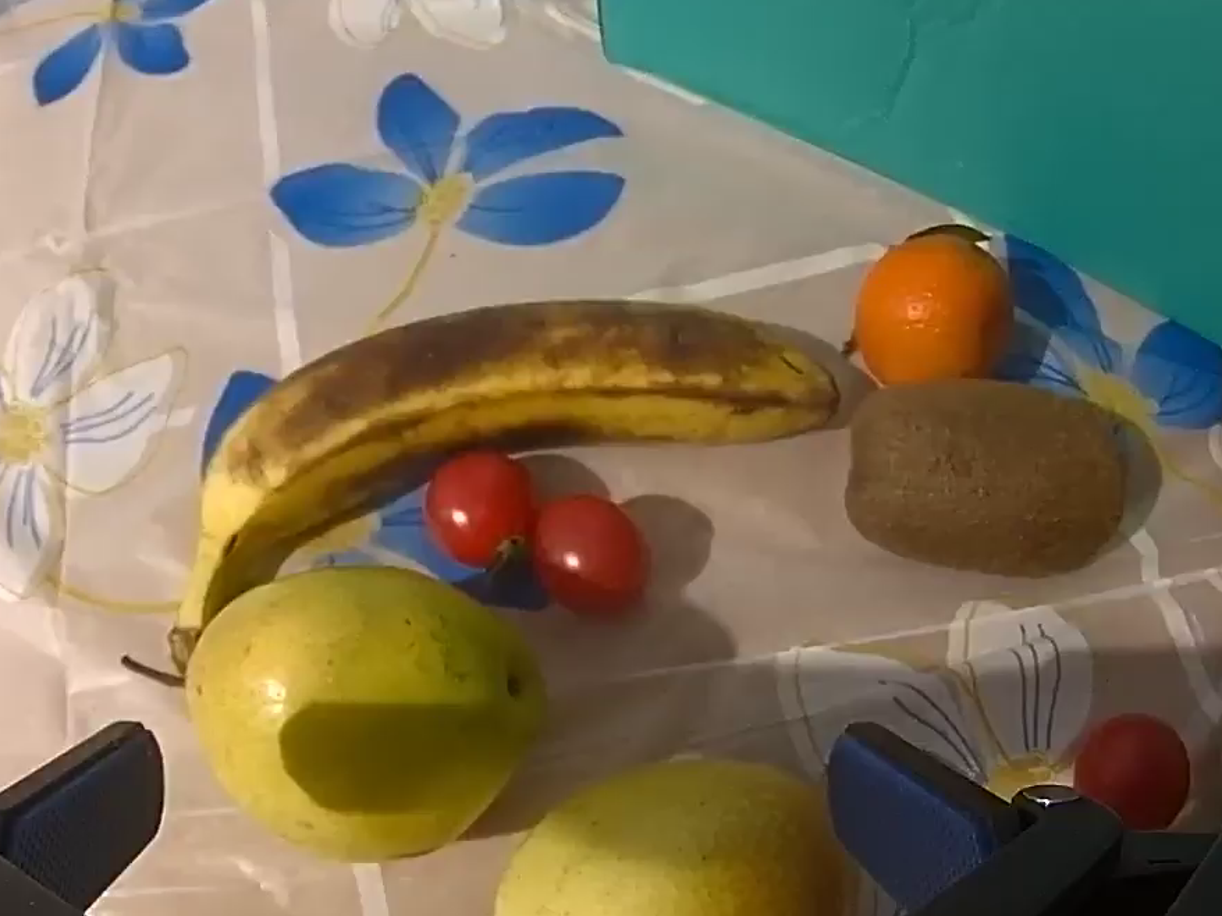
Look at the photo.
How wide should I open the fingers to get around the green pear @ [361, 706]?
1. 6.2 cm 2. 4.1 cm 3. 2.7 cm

1

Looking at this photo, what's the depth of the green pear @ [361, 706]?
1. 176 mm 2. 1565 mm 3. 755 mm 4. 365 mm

1

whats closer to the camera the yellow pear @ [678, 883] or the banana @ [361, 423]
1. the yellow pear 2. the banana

1

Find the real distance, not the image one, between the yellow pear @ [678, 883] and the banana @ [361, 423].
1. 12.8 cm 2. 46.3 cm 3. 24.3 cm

1

